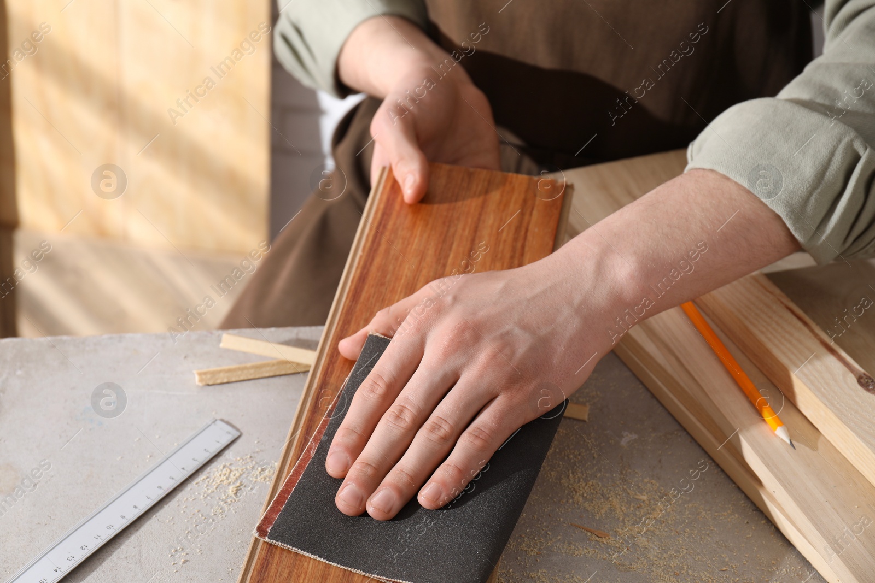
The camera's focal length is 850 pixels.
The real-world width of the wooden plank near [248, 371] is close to 1.2cm.
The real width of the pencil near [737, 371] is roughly 0.6cm.
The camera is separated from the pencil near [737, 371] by 55.6cm.
